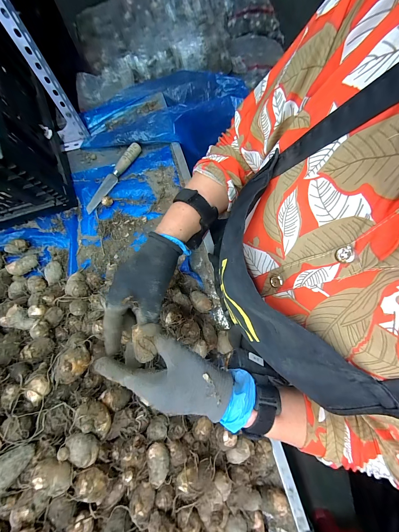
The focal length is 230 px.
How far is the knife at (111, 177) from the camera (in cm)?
55.3
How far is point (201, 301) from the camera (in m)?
0.45
